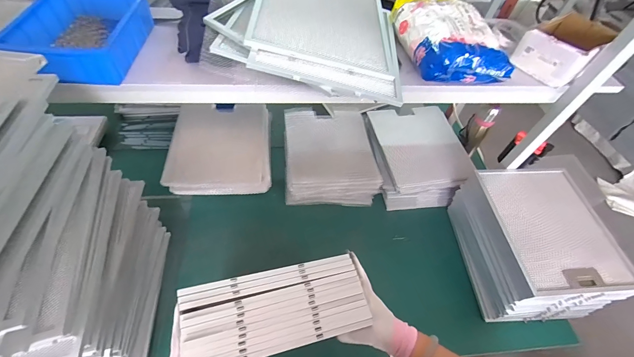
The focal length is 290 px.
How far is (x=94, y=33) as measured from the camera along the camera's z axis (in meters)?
0.600

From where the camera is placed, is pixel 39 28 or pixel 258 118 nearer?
pixel 39 28

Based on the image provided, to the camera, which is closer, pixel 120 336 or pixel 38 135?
pixel 38 135

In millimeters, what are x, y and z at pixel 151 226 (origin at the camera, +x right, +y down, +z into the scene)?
(-417, 122, 743)

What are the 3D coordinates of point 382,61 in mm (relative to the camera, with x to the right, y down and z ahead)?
(130, -233, 588)

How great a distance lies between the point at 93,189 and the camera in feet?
1.730

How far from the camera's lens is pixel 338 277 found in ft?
1.598

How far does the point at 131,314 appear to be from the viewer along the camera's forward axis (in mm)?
631

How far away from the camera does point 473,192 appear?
0.806 m

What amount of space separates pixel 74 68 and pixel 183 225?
1.589ft

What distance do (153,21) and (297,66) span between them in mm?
380

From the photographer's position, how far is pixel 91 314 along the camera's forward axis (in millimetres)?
467

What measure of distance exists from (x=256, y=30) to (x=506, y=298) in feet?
2.598

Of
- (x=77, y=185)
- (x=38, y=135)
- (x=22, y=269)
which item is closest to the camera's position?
(x=22, y=269)

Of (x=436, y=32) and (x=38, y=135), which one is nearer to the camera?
(x=38, y=135)

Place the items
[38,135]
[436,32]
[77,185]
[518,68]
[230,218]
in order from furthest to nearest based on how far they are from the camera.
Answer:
[230,218] > [518,68] > [436,32] > [77,185] > [38,135]

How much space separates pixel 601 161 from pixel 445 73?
231.0 centimetres

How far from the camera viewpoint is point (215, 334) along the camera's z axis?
0.427m

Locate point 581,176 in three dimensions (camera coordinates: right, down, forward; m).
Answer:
(1.067, -0.008, 1.185)

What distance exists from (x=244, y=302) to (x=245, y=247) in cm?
49.4

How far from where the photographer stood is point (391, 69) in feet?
1.874

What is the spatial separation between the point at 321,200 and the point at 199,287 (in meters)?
0.515

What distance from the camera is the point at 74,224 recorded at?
1.562ft
